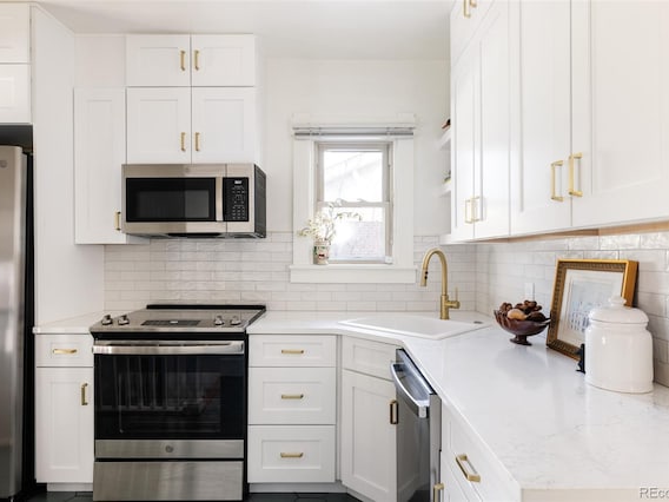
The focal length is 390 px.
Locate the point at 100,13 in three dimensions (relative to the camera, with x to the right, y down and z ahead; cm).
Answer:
(-126, -128, 213)

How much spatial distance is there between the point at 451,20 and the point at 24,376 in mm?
2863

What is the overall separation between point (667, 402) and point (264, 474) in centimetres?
178

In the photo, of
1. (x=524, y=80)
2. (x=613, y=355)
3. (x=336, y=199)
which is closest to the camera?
(x=613, y=355)

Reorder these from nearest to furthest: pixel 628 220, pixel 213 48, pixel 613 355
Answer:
1. pixel 628 220
2. pixel 613 355
3. pixel 213 48

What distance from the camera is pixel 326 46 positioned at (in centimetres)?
245

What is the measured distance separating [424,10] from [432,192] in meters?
1.06

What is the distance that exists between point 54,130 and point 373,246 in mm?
1996

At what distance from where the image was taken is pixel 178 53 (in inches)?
90.9

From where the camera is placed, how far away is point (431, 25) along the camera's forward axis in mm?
2194

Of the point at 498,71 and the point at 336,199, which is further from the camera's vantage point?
the point at 336,199

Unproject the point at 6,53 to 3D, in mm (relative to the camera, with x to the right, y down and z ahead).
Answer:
(-1702, -1024, 2064)

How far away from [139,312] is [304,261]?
1057 mm

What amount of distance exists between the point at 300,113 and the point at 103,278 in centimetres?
171

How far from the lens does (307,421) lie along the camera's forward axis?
2.05 m

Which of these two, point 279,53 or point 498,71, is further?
point 279,53

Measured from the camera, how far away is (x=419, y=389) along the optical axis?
51.2 inches

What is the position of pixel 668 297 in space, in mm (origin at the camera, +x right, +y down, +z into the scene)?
(910, 127, 1068)

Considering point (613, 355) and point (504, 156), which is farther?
point (504, 156)

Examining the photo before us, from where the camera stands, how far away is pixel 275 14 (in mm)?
2126

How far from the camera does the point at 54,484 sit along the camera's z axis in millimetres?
2115

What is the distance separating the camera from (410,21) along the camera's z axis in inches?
85.1

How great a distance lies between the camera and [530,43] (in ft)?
4.00
